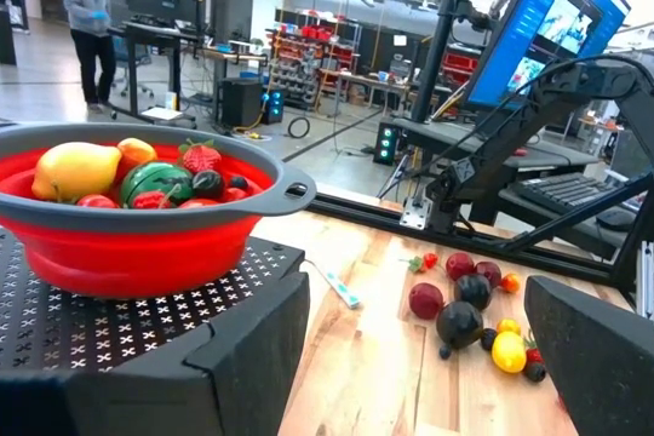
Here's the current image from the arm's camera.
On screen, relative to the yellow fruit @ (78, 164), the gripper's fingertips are lower.
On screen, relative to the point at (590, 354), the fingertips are higher.
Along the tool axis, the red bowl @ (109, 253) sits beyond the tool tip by 9 centimeters.
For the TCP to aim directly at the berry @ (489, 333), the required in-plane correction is 13 centimeters to the right and 25 centimeters down.
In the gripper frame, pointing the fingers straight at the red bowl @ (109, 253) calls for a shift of 16 centimeters to the left and 3 centimeters down.
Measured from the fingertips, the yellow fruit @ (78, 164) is 29 centimeters away.
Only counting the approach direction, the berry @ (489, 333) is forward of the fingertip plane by 33 centimeters.
